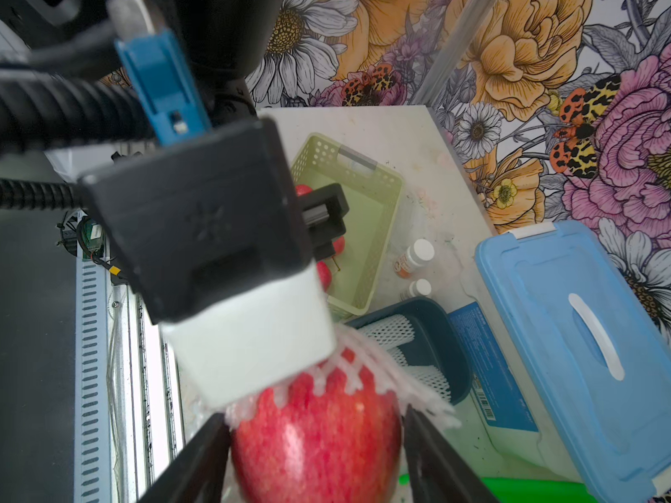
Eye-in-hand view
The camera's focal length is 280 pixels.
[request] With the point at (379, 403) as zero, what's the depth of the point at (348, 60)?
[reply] ~23.7 in
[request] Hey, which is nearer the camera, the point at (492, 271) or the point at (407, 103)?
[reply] The point at (492, 271)
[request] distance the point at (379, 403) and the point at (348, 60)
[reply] ~29.9 in
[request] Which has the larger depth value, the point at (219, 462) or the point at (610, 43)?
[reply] The point at (610, 43)
